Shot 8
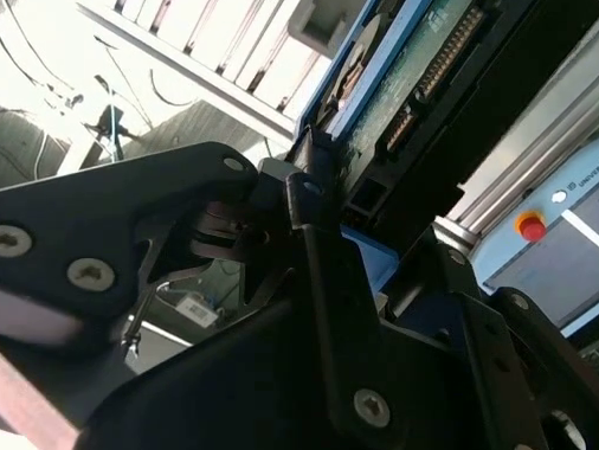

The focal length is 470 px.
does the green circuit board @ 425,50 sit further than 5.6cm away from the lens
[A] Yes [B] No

A

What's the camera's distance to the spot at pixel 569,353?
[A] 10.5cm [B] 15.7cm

A

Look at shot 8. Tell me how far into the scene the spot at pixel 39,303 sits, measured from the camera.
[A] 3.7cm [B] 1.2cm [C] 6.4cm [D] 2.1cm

C

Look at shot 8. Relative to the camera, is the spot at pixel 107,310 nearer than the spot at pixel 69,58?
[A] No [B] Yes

B

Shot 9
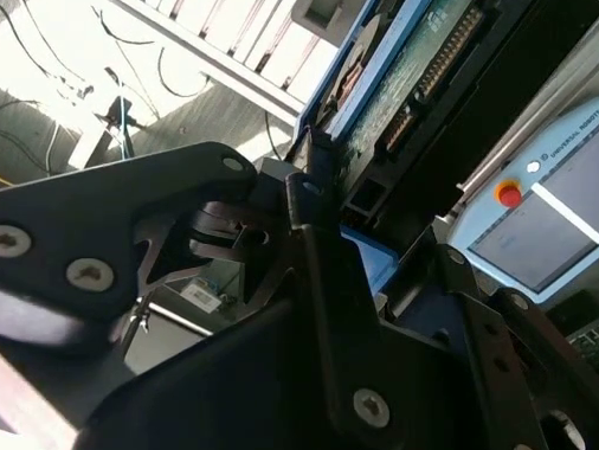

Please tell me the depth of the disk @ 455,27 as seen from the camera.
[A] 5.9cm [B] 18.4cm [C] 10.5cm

C

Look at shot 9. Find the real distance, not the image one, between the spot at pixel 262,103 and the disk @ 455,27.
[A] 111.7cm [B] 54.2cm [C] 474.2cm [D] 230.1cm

B

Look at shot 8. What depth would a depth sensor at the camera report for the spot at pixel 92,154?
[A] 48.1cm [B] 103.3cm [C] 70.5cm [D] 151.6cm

D

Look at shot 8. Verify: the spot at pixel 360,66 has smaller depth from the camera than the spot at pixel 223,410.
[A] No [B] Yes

A

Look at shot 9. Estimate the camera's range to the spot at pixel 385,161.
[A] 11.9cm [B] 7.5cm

A

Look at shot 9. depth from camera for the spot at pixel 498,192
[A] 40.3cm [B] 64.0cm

B

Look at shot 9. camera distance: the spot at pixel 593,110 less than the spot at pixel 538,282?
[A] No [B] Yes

B

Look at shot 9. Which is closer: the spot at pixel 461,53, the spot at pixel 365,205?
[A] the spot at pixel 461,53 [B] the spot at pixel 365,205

A

